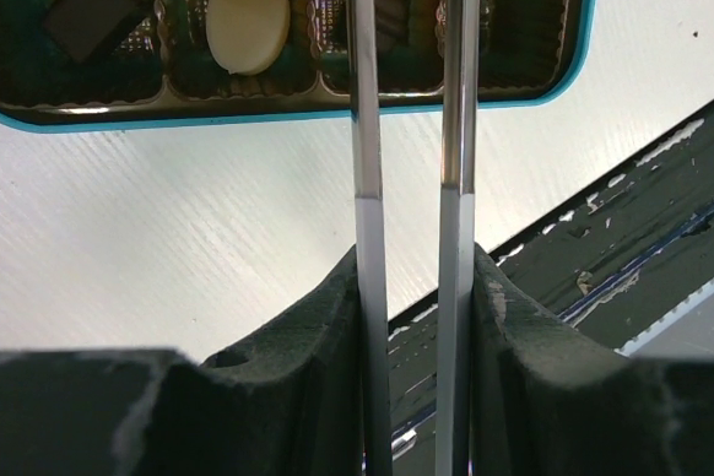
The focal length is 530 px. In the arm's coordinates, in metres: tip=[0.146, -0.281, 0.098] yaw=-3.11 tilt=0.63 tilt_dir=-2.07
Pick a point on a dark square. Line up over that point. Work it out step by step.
Dark square: pixel (96, 14)
Going straight down, the gripper lands at: (346, 163)
Gap right in the image: about -0.076 m
Gap up in the image: about 0.064 m
Image right, in the arm's axes = (cos(yaw), sin(yaw)) = (cos(-3.11), sin(-3.11)) = (-1.000, -0.032)
Image up, in the arm's axes = (-sin(yaw), cos(yaw)) = (0.032, -1.000)
Move = gap right * image right + gap up * image up = -0.076 * (-1.000, -0.032) + 0.064 * (0.032, -1.000) = (0.078, -0.062) m
Goal = tip + move = (0.146, -0.281) + (0.078, -0.062) = (0.224, -0.343) m
Distance to move = sqrt(0.078^2 + (-0.062)^2) = 0.100 m
Lined up already (within 0.02 m)? 0.100 >= 0.02, so no
